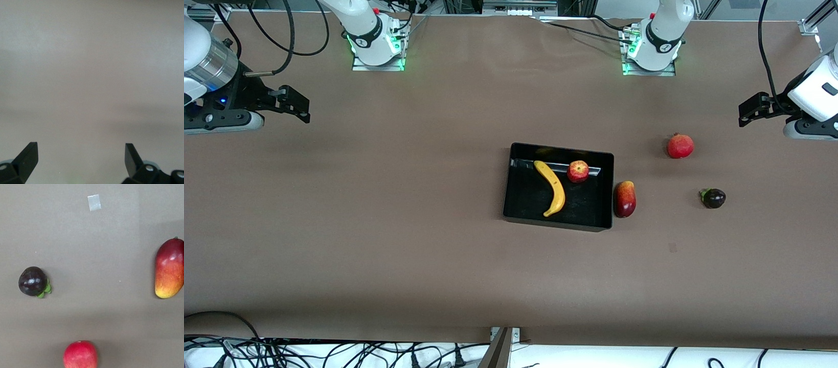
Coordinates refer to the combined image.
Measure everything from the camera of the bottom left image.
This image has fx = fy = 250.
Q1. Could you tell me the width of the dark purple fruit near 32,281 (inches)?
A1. 2.2

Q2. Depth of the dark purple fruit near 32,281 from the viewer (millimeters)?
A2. 513

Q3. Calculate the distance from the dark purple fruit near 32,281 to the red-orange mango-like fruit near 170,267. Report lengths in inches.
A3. 10.8

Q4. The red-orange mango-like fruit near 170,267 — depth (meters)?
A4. 0.488

